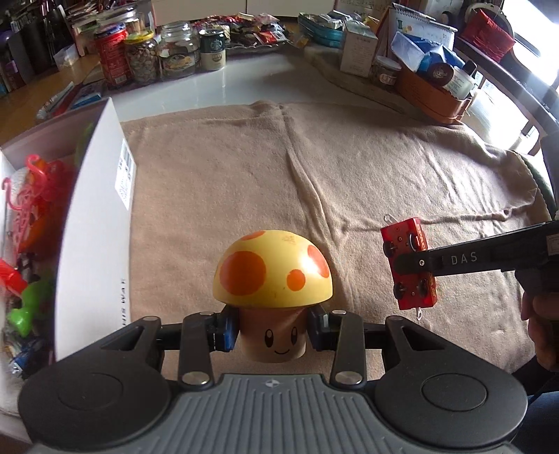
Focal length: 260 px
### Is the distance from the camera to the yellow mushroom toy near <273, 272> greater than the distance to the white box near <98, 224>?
No

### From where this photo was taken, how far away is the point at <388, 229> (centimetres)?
23.5

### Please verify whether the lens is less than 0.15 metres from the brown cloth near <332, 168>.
No

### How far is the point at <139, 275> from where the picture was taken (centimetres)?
25.1

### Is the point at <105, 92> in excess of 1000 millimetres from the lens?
No

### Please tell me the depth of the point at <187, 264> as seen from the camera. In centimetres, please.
26.1

